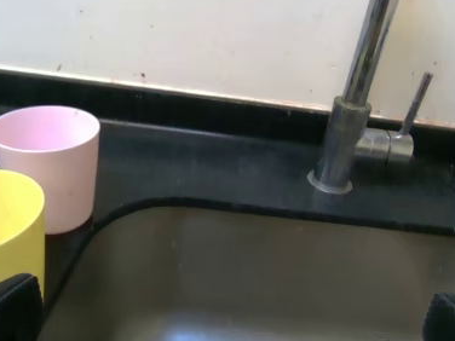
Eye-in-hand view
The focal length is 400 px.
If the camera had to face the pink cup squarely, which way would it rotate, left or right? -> Left
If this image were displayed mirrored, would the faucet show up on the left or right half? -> Left
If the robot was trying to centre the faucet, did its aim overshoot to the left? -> Yes
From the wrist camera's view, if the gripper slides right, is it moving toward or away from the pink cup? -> Away from
